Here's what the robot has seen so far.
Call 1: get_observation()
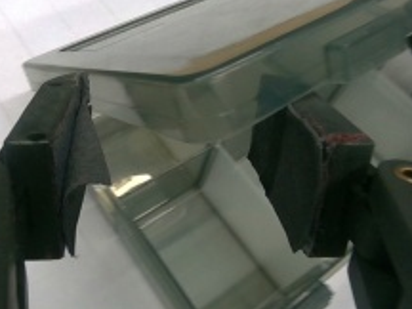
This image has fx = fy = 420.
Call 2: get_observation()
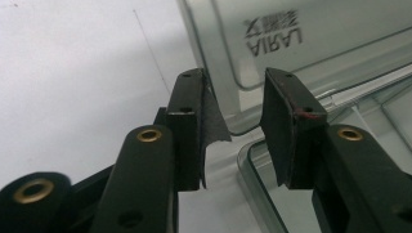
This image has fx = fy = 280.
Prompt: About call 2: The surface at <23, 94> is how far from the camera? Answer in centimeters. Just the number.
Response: 14.7

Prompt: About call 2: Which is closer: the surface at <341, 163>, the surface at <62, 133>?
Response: surface at <341, 163>

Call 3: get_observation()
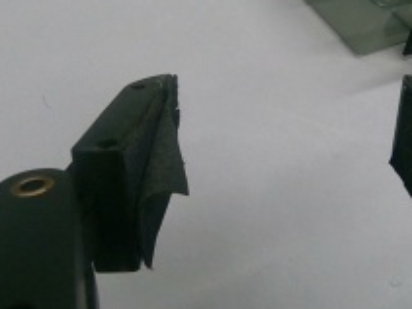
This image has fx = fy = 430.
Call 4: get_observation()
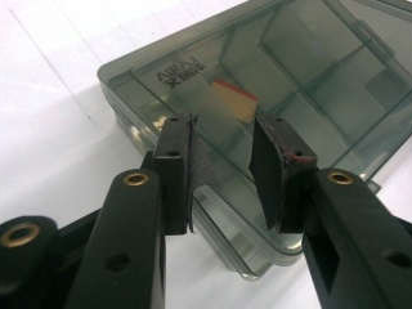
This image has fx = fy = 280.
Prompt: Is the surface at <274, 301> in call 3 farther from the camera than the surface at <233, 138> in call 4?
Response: no

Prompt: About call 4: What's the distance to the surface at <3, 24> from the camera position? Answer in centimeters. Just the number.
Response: 19.7

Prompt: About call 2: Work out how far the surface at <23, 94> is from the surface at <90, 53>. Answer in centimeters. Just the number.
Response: 3.9

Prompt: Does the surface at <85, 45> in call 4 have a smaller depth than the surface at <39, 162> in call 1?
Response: no

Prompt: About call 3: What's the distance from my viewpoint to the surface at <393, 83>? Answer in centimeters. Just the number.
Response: 19.6

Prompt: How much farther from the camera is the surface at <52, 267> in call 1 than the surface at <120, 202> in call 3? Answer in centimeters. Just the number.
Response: 9.3

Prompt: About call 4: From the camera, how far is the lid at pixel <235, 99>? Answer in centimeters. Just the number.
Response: 19.6

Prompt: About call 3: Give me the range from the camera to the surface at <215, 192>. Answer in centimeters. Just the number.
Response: 15.5

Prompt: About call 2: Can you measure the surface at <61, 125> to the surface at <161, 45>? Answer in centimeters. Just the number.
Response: 6.8

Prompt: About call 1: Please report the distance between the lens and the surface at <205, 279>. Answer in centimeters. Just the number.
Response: 18.5

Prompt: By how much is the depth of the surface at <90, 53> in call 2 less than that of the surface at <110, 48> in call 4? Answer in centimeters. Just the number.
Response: 5.0

